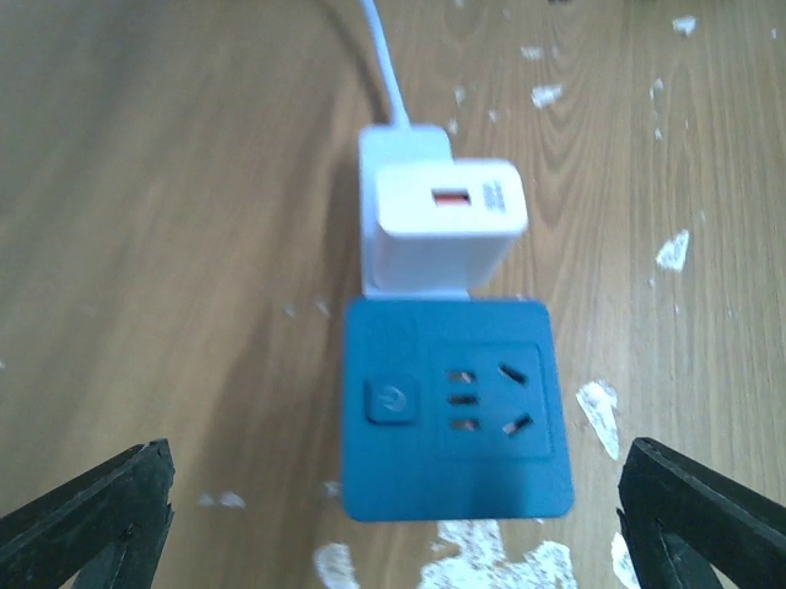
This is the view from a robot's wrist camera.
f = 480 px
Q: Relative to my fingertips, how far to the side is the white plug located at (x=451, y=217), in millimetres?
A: right 19 millimetres
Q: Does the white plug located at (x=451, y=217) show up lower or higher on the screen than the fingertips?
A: higher
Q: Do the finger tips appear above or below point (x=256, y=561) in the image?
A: above
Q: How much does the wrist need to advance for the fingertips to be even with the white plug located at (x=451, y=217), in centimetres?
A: 8.3 centimetres
